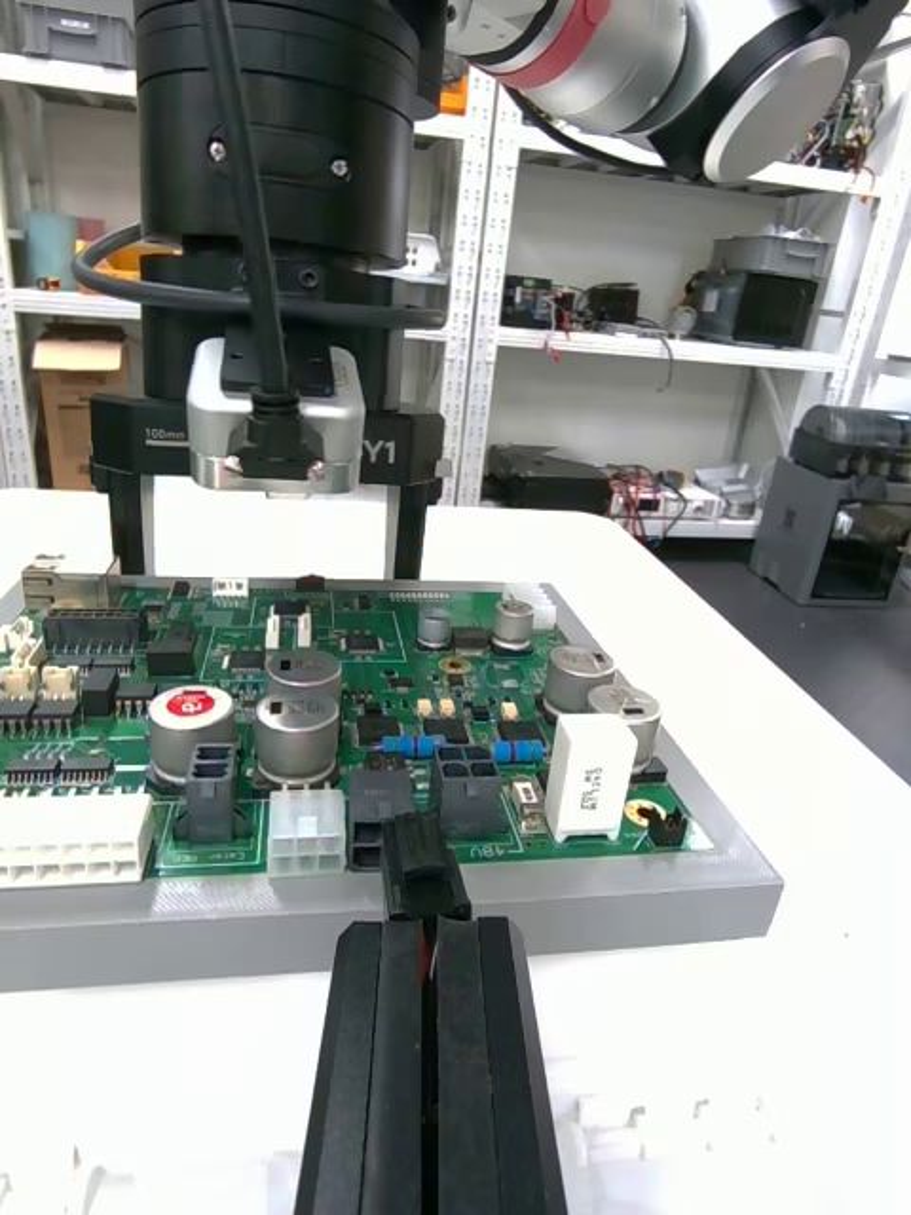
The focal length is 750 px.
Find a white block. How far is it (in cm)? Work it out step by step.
Location: (593, 766)
Endpoints: (581, 833), (599, 715)
Size in pixels = sqrt((599 - 581)^2 + (833 - 715)^2) = 119 px
Actual size ≈ 2.5 cm
Depth = focal length * actual size / size in pixels = 750 * 2.5 / 119 = 15.8 cm
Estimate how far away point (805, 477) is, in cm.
260.8
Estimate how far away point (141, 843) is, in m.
0.138
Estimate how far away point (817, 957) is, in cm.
32.7
